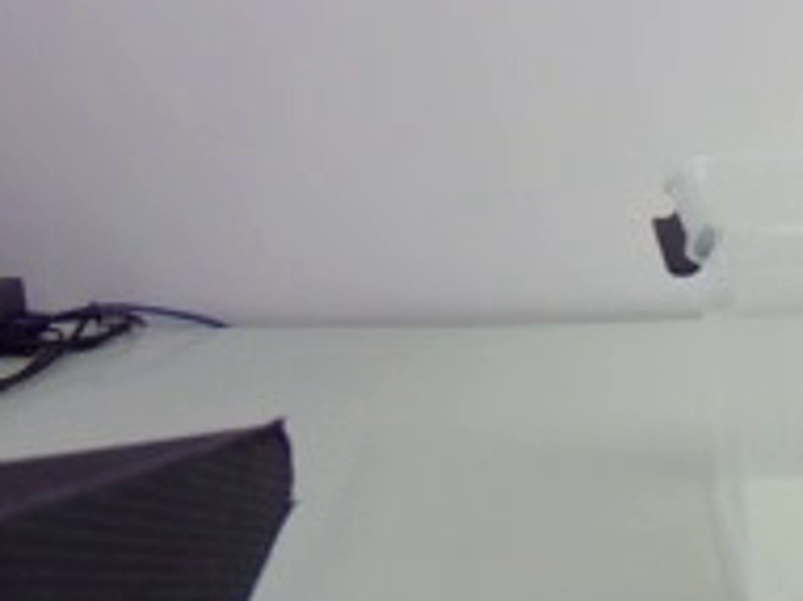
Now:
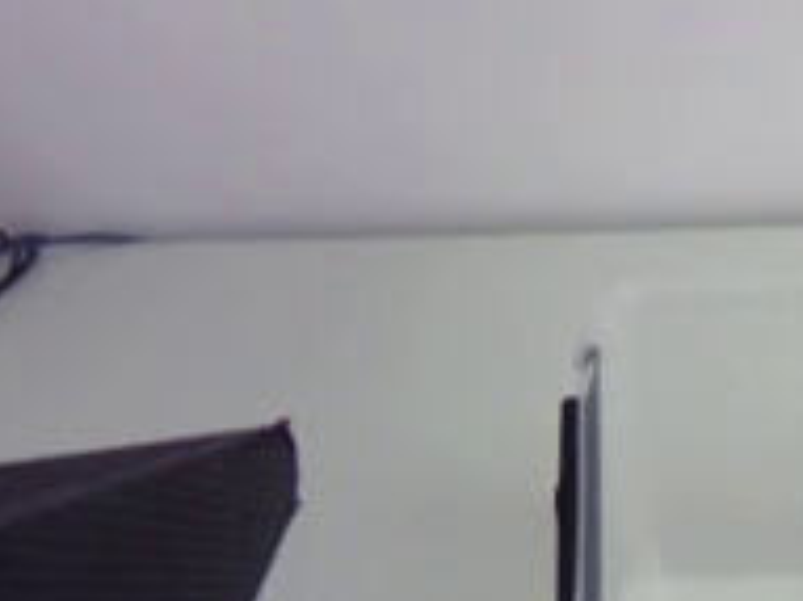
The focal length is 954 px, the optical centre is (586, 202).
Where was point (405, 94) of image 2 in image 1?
[486, 185]
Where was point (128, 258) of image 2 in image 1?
[219, 338]
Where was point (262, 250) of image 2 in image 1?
[346, 328]
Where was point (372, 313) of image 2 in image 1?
[449, 358]
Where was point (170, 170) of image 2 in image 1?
[271, 252]
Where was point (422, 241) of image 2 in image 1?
[490, 325]
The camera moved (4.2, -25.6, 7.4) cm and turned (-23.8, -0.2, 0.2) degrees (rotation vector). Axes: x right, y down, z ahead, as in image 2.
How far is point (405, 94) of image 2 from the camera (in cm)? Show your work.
In image 1: (486, 185)
Lens distortion: small
Corrected for the turn = (486, 185) rotated by (23.8, 0.2, -0.2) degrees = (479, -239)
Parallax in y = -239 − 94 = -333 px
Pixels from centre = -239 − 202 = -441 px
Depth = (focal length × move down − pixels from centre × move ahead) ÷ parallax = (954 × (-25.6) − (-441) × 7.4) ÷ (-333) = (-24422.4 − (-3263.4)) ÷ (-333) = -21159 ÷ (-333) = 63.5 cm
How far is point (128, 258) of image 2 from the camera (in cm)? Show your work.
In image 1: (219, 338)
Lens distortion: too large to triangulate
Depth ≈ 68.8 cm
